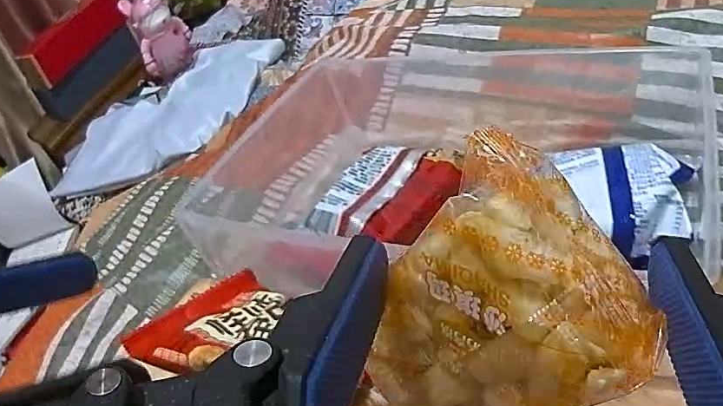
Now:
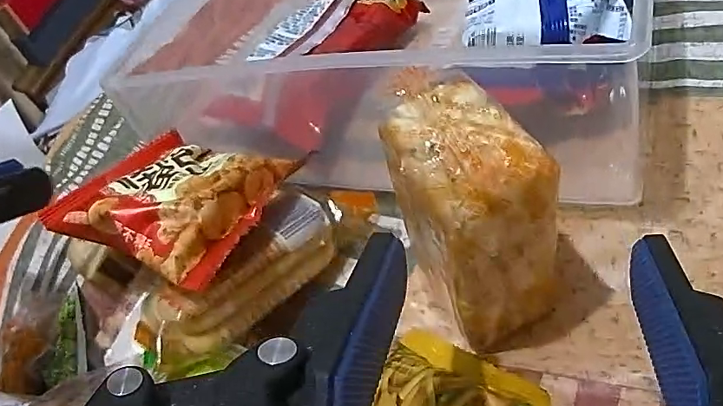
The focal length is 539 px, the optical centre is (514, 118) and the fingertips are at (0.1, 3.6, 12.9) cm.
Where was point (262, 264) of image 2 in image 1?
out of view
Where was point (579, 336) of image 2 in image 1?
out of view
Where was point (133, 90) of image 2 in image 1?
[209, 229]
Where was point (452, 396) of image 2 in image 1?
out of view
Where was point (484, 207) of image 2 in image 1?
[559, 382]
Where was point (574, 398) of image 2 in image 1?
out of view
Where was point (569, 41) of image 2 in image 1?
[636, 237]
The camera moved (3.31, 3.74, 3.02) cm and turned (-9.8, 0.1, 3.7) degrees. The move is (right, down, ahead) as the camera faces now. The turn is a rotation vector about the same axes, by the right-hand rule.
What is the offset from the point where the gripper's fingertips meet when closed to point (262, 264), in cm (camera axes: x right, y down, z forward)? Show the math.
Same point in image 1: out of view, so can't triangulate
Depth by eye: about 16.7 cm
Right of the camera: about -8.7 cm
Down from the camera: about 5.0 cm
From the fingertips = (right, down, depth) - fingertips = (-8.7, 5.0, 16.7) - (0.1, 3.6, 12.9) = (-8.8, 1.4, 3.8) cm
Would closing now pinch that exact spot? no
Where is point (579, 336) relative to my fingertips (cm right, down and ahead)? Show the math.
Same point in image 1: out of view, so can't triangulate
Depth by eye: about 15.8 cm
Right of the camera: about 2.0 cm
Down from the camera: about 6.8 cm
From the fingertips = (right, down, depth) - fingertips = (2.0, 6.8, 15.8) - (0.1, 3.6, 12.9) = (1.9, 3.2, 2.9) cm
Would closing now pinch that exact spot? no
